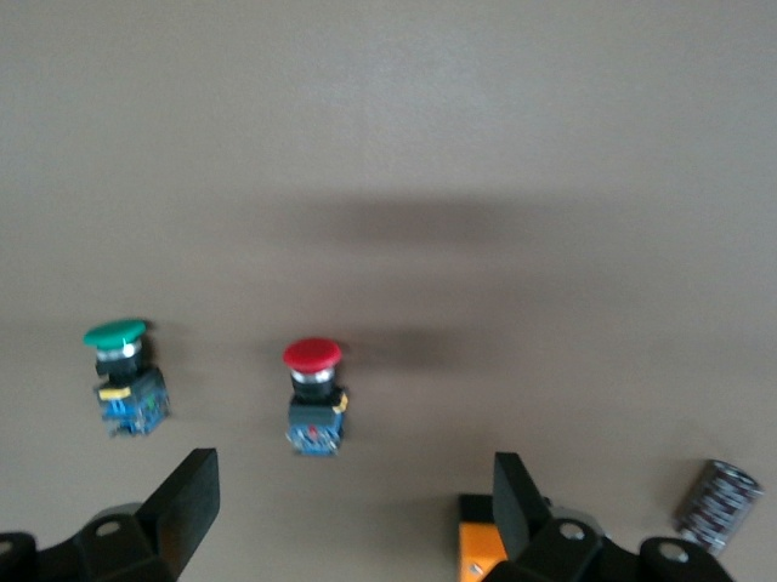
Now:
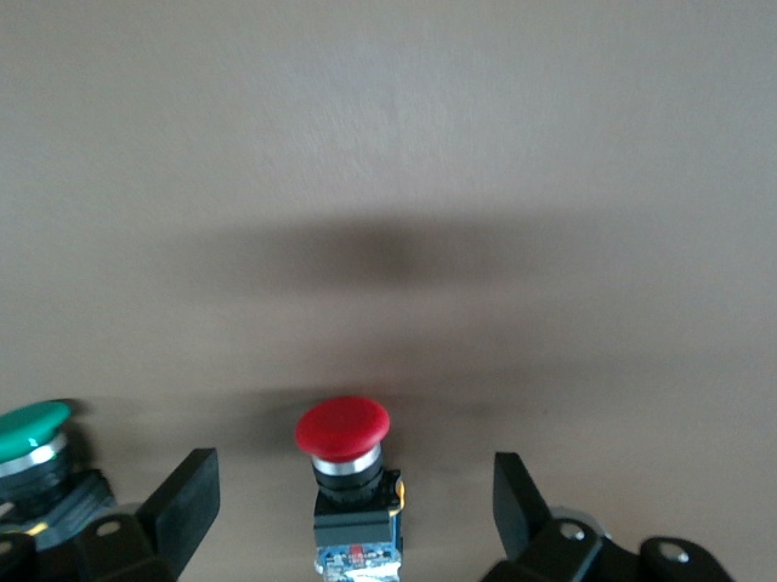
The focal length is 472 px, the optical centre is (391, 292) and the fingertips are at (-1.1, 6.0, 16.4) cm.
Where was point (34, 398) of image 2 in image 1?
[122, 315]
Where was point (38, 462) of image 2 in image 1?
[126, 356]
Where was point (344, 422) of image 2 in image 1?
[312, 352]
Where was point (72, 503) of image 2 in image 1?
[142, 383]
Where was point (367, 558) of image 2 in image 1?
[318, 436]
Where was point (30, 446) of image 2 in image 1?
[123, 343]
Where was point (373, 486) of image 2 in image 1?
[326, 393]
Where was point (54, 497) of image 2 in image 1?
[133, 377]
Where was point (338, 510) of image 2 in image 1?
[303, 403]
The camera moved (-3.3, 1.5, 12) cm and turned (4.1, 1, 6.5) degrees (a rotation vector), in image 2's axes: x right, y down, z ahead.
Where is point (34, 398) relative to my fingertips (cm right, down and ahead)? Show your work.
Same point in image 1: (122, 315)
Lens distortion: small
With the camera's turn undone = (122, 315) rotated by (-4.1, -1, -6.5) degrees = (115, 381)
Parallax in x = 115 − 34 = 81 px
Pixels from centre = 115 − 391 = -276 px
Depth = (focal length × move right − pixels from centre × move ahead) ÷ parallax = (472 × (-3.3) − (-276) × 12) ÷ 81 = (-1557.6 − (-3312)) ÷ 81 = 1754.4 ÷ 81 = 21.7 cm
Right of the camera ≈ -16.7 cm
Down from the camera ≈ 4.9 cm
Offset = (right, down, depth) − fingertips = (-16.7, 4.9, 21.7) − (-1.1, 6.0, 16.4) = (-15.6, -1.1, 5.3) cm
Would the fingertips close on that exact spot? no
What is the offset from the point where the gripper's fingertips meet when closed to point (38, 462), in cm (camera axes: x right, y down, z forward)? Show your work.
Same point in image 1: (126, 356)
Lens distortion: small
With the camera's turn undone = (126, 356) rotated by (-4.1, -1, -6.5) degrees = (122, 423)
Parallax in x = 122 − 38 = 84 px
Pixels from centre = 122 − 391 = -269 px
Depth = (focal length × move right − pixels from centre × move ahead) ÷ parallax = (472 × (-3.3) − (-269) × 12) ÷ 84 = (-1557.6 − (-3228)) ÷ 84 = 1670.4 ÷ 84 = 19.9 cm
Right of the camera ≈ -15.1 cm
Down from the camera ≈ 7.3 cm
Offset = (right, down, depth) − fingertips = (-15.1, 7.3, 19.9) − (-1.1, 6.0, 16.4) = (-14.0, 1.3, 3.5) cm
Would the fingertips close on that exact spot? no
